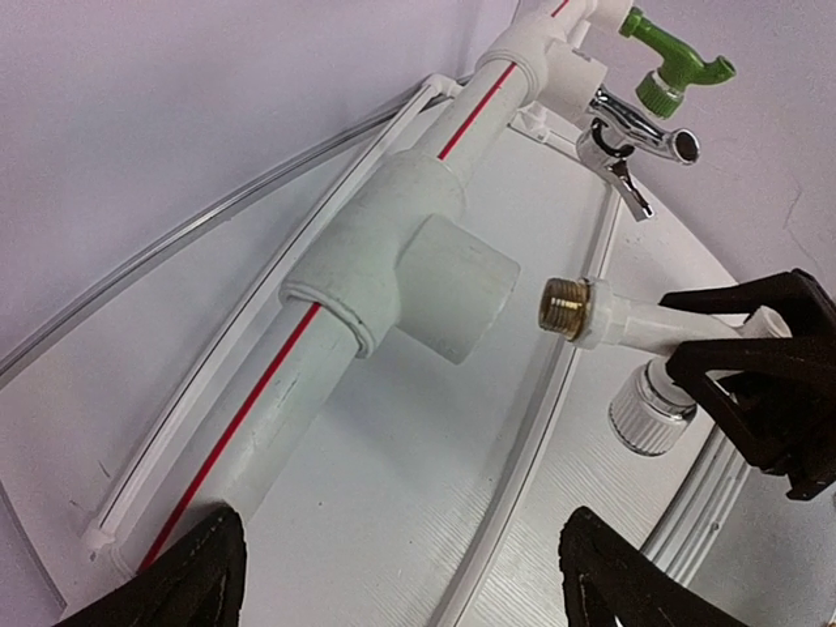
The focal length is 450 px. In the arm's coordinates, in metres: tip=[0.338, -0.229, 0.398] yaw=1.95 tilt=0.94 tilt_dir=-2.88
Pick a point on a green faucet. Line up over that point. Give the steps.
Green faucet: pixel (677, 68)
Where the gripper would land: (348, 524)
Offset right in the picture ≈ 0.228 m
Offset up in the picture ≈ 0.311 m
Picture right, in the arm's axes = (cos(yaw), sin(yaw)) = (cos(1.95), sin(1.95)) = (-0.370, 0.929)
Picture up, in the arm's axes = (-sin(yaw), cos(yaw)) = (-0.929, -0.370)
Move = offset right · picture right + offset up · picture up = 0.228 · (-0.370, 0.929) + 0.311 · (-0.929, -0.370) = (-0.373, 0.097) m
Goal = tip + move = (0.338, -0.229) + (-0.373, 0.097) = (-0.035, -0.132) m
Length of the move = √((-0.373)² + 0.097²) = 0.385 m
Lined up before the move (within 0.02 m)? 0.385 ≥ 0.02, so no
